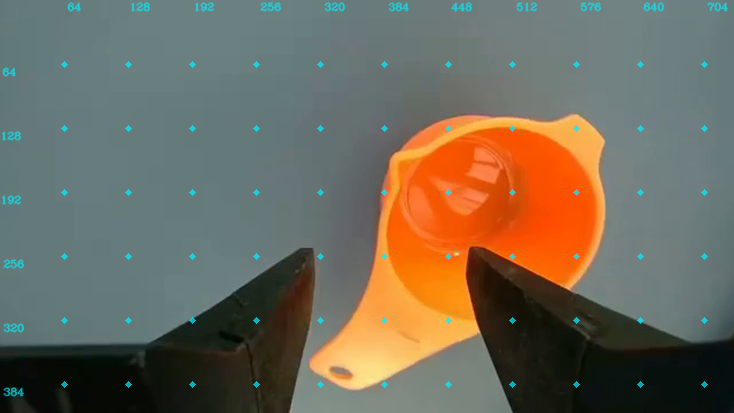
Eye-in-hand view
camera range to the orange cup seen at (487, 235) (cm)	18
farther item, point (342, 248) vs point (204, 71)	point (342, 248)
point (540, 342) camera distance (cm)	7
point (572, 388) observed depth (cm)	6
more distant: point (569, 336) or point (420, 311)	point (420, 311)
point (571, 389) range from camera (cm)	6
